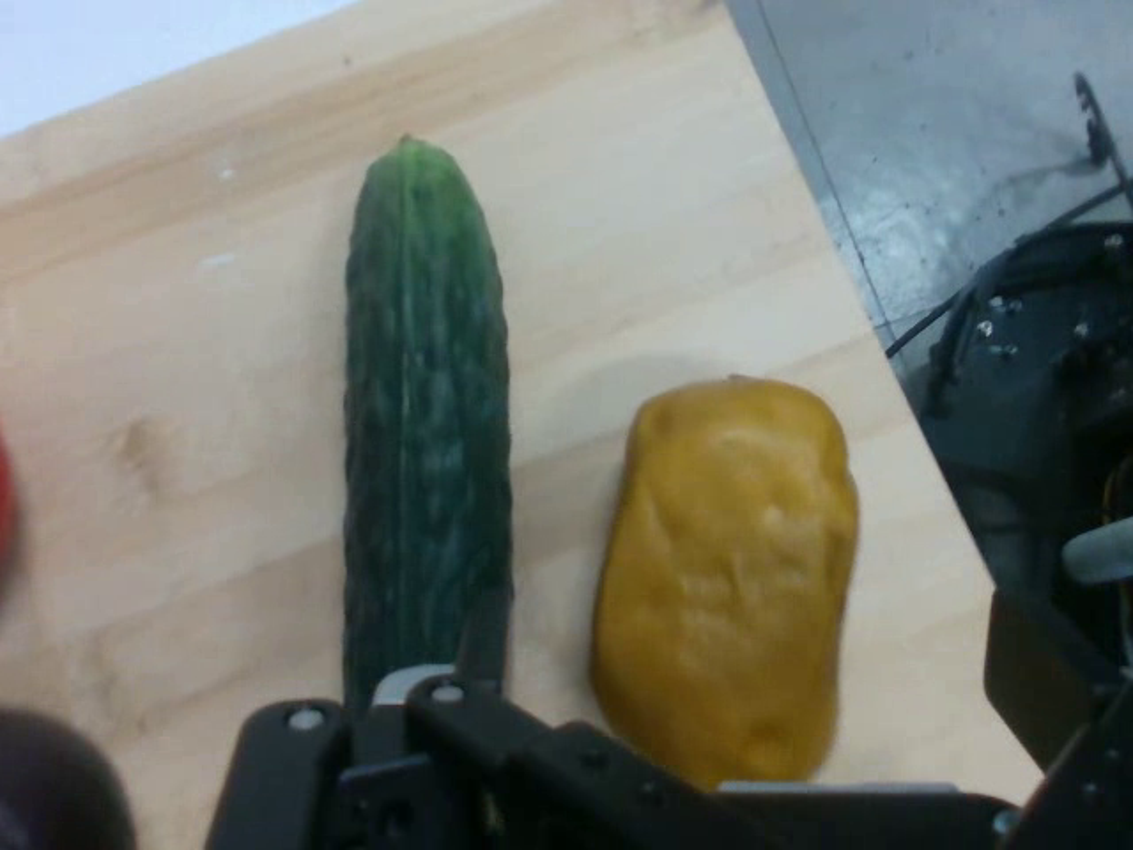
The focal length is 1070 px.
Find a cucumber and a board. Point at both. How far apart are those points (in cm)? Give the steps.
Cucumber: at (427, 408), depth ≈ 22.6 cm
Board: at (179, 461), depth ≈ 28.0 cm
Offset in the image plane ≈ 7.2 cm
Depth offset = 28.0 − 22.6 = 5.4 cm
Straight-line distance = √(offset in the image plane² + depth offset²) = √(7.2² + 5.4²) = 9.0 cm
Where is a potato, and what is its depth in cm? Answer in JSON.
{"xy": [726, 567], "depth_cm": 21.8}
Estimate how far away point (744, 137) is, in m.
0.290
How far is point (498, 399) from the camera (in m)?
0.237
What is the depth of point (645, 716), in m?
0.223
